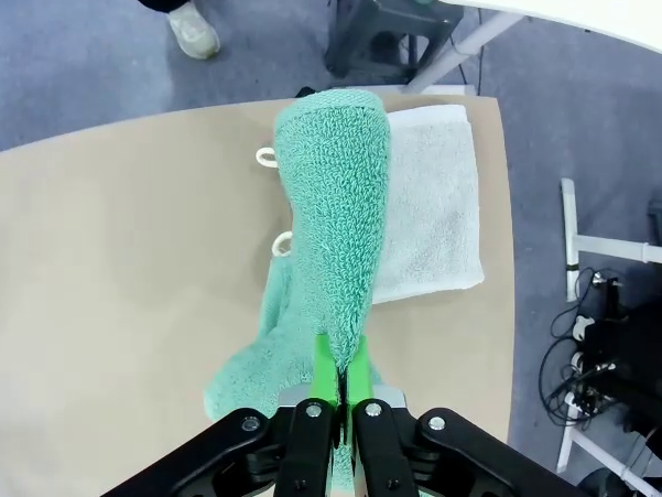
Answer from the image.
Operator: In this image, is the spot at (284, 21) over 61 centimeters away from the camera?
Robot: yep
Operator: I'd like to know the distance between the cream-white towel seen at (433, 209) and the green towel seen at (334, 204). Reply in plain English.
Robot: That's roughly 29.0 centimeters.
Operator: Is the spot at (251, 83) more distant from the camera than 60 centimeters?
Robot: yep
